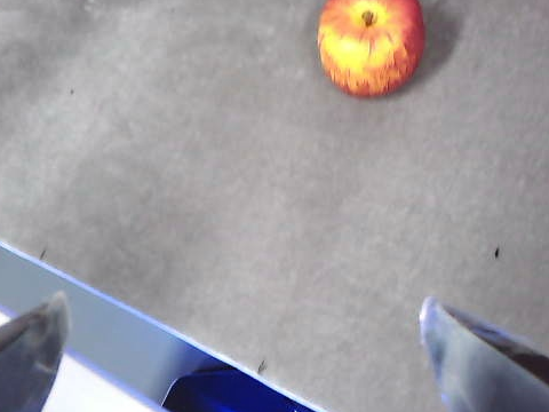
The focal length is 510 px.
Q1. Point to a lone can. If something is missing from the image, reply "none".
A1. none

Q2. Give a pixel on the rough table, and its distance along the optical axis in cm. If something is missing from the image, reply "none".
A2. (161, 145), 42.6 cm

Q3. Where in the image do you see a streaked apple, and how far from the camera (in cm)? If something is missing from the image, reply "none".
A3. (372, 33), 32.4 cm

